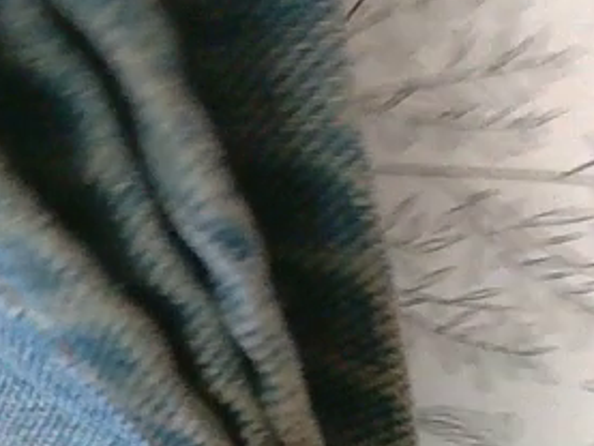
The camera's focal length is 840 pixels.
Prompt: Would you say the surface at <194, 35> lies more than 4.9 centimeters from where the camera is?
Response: Yes.

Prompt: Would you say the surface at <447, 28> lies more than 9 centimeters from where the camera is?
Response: Yes.

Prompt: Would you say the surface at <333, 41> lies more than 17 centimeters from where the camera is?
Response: No.

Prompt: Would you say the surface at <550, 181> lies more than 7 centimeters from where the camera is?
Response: Yes.

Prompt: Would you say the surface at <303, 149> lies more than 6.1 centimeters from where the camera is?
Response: Yes.

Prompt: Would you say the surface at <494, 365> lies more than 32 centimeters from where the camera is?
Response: No.

